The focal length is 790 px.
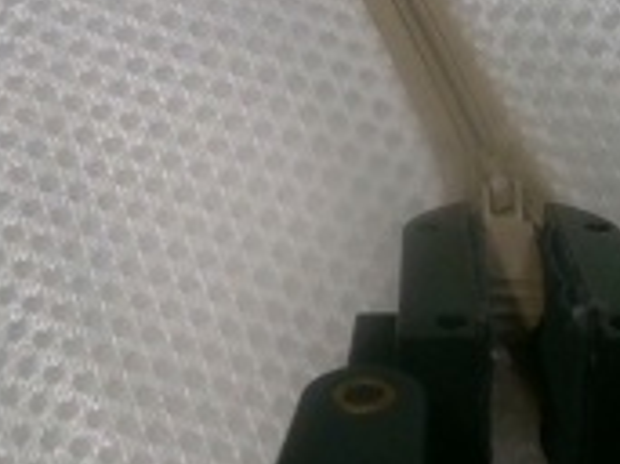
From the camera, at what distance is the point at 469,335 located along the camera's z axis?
0.073 m

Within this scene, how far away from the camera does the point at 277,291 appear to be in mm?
107

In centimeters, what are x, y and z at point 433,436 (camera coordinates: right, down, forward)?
(1.2, 2.0, 7.4)

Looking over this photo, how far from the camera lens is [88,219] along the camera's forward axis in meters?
0.130

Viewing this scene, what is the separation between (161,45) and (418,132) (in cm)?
5.0

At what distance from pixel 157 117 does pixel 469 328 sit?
0.076m

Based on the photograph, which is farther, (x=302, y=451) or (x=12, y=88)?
(x=12, y=88)

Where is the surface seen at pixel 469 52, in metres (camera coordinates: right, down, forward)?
(0.025, -0.027, 0.118)

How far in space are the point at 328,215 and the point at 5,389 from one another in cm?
5.4

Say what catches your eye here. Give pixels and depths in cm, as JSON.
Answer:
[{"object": "beige zipper slider", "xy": [502, 208], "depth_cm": 9.8}]

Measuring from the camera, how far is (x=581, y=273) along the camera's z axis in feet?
0.262

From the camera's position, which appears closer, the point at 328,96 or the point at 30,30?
the point at 328,96

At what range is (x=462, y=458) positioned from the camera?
0.074m

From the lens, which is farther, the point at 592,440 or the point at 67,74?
the point at 67,74

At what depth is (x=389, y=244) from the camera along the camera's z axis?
0.104 m

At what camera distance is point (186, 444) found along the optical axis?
0.335ft

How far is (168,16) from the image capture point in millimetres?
137

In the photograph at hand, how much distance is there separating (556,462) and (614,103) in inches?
2.64
